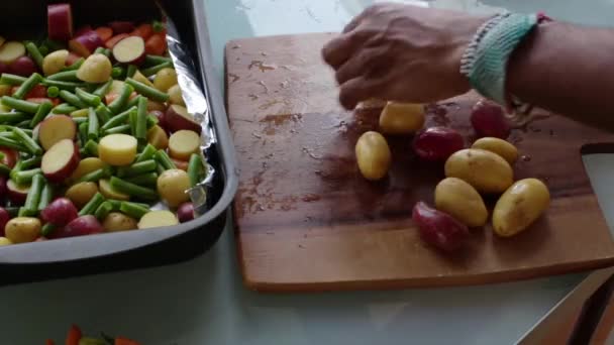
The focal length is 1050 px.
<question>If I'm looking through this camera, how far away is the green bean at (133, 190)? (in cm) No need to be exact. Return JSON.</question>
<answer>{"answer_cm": 84}</answer>
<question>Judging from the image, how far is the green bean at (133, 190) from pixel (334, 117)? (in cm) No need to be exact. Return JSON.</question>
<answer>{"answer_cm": 20}</answer>
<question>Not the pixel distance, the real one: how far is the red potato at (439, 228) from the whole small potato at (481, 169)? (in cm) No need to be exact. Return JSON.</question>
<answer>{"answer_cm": 7}</answer>
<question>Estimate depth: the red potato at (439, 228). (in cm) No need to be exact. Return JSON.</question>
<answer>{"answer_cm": 81}</answer>
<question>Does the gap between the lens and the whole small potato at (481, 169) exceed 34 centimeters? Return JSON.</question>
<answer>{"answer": true}</answer>
